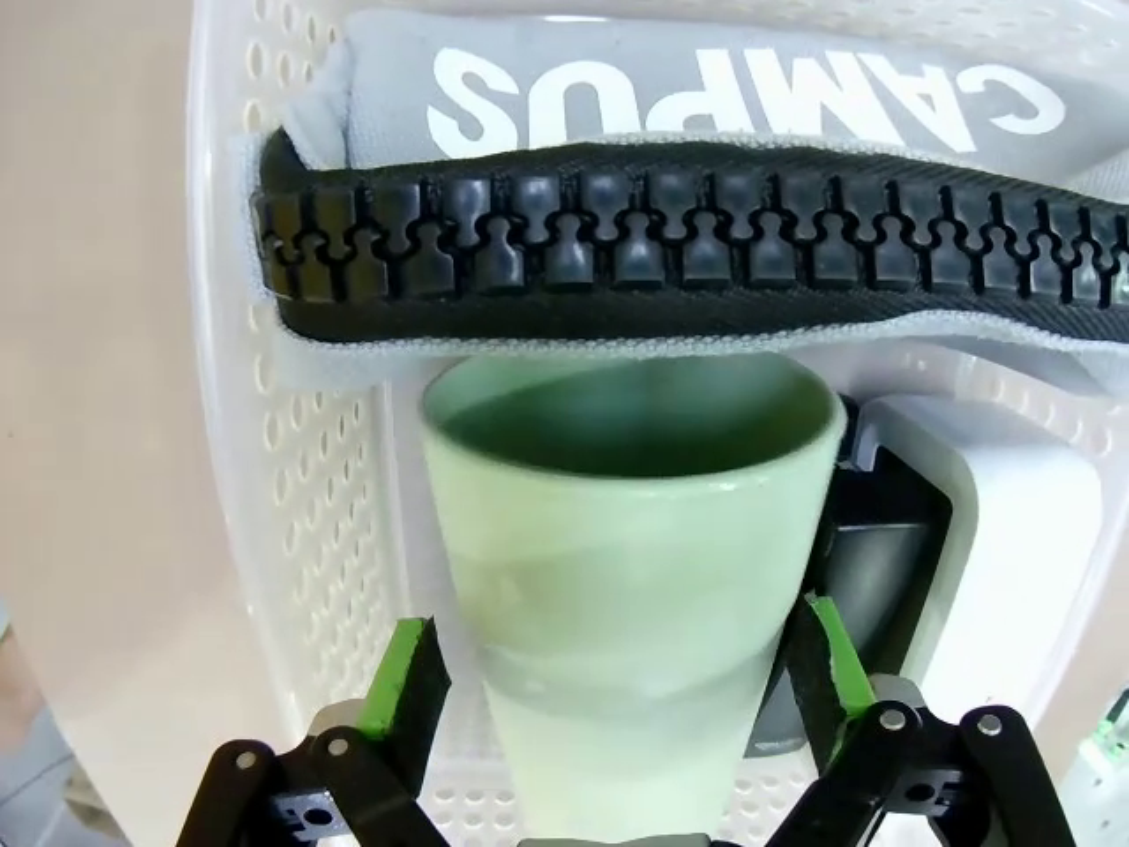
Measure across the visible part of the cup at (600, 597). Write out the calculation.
True size ≈ 6.9 cm
Edge pixels: (457, 598), (795, 596)
Apparent size = sqrt((795 - 457)^2 + (598 - 596)^2) = 338 px
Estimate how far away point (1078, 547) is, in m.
0.14
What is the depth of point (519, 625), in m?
0.12
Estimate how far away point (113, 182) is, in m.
0.16
